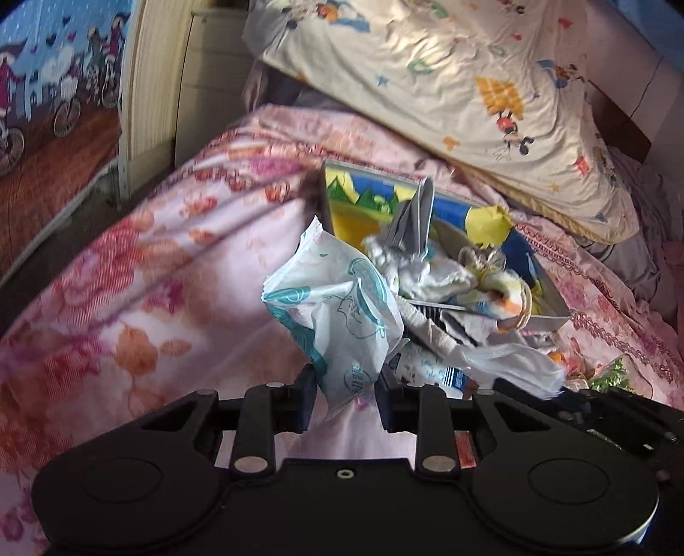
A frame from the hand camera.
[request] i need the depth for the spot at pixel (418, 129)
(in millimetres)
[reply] 551 millimetres
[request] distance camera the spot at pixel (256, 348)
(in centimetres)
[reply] 23.3 centimetres
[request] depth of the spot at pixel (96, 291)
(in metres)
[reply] 0.211 metres
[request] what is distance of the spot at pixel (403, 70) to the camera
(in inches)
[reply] 20.6 inches
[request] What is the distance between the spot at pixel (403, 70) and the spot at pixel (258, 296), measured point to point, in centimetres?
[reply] 52.3 centimetres
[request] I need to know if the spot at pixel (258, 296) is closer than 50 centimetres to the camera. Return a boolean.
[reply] true
